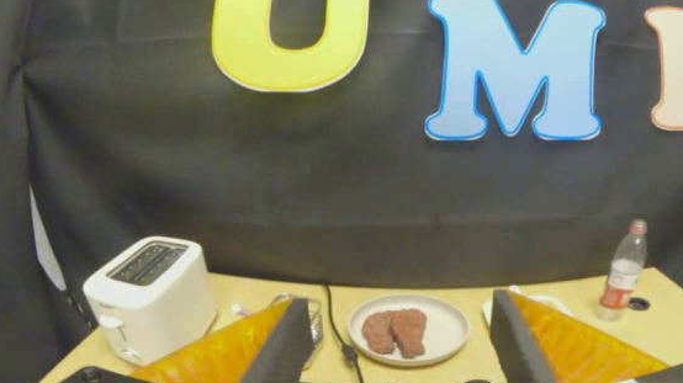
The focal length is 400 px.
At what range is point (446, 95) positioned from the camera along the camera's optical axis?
2.351 ft

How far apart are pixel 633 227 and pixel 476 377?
43.2 cm

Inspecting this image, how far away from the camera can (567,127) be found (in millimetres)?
714

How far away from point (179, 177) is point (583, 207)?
901 millimetres

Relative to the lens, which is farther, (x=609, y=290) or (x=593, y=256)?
(x=593, y=256)

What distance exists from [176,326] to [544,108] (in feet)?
2.699

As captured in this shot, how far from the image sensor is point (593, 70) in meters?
0.659

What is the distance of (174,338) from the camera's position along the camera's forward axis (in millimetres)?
566

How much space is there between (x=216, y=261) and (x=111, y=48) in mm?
606

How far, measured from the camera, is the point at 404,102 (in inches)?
28.70

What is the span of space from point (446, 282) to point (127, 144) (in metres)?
0.807

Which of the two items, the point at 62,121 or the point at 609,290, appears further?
the point at 62,121

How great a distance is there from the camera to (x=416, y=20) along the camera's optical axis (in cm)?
67.3

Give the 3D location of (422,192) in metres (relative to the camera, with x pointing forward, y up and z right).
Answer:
(0.789, -0.005, 0.163)

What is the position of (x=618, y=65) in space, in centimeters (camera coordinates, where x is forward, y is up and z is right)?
(64.8, 28.7, 59.0)

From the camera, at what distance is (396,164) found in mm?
773

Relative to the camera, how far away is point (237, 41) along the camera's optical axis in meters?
0.711

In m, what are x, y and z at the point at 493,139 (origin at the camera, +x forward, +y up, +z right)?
(0.734, 0.112, 0.302)

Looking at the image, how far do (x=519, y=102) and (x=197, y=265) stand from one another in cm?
71.0

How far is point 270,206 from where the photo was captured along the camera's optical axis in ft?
2.717
